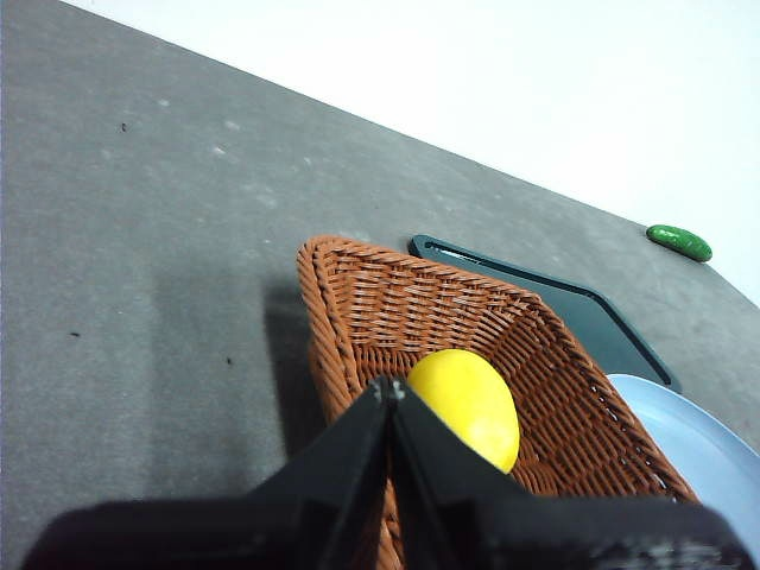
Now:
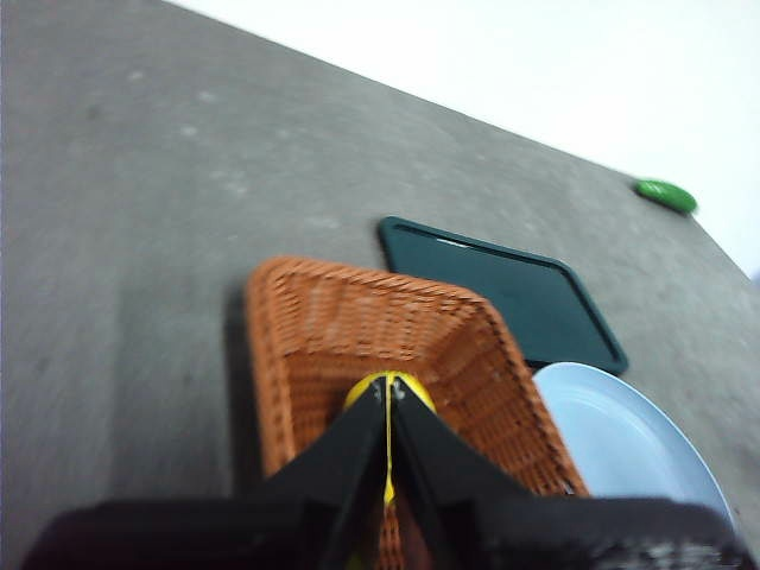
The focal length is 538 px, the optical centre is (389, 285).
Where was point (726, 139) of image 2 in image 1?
[731, 186]
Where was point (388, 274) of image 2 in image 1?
[434, 263]
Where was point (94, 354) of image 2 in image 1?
[128, 331]
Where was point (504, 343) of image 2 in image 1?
[564, 337]
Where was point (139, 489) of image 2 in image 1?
[181, 469]
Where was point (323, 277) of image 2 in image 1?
[370, 259]
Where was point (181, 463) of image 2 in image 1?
[226, 445]
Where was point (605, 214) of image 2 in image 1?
[624, 254]
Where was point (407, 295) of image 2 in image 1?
[455, 286]
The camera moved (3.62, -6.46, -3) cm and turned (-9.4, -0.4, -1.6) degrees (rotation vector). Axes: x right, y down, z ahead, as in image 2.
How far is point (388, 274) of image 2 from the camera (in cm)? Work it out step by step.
In image 1: (434, 263)
Lens distortion: small
With the camera's turn undone = (434, 263) rotated by (9.4, 0.4, 1.6) degrees = (441, 175)
Shift in y = 175 - 274 = -99 px
Pixels from centre = 175 - 285 = -110 px
Depth = (focal length * move down - pixels from centre * move ahead) / shift = (538 * (-6.46) - (-110) * (-3)) / (-99) = (-3475.48 - 330) / (-99) = -3805.48 / (-99) = 38.4 cm
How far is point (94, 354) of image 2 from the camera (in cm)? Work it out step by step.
In image 1: (128, 331)
Lens distortion: small
With the camera's turn undone = (128, 331) rotated by (9.4, 0.4, 1.6) degrees = (133, 235)
Shift in y = 235 - 354 = -119 px
Pixels from centre = 235 - 285 = -50 px
Depth = (focal length * move down - pixels from centre * move ahead) / shift = (538 * (-6.46) - (-50) * (-3)) / (-119) = (-3475.48 - 150) / (-119) = -3625.48 / (-119) = 30.5 cm
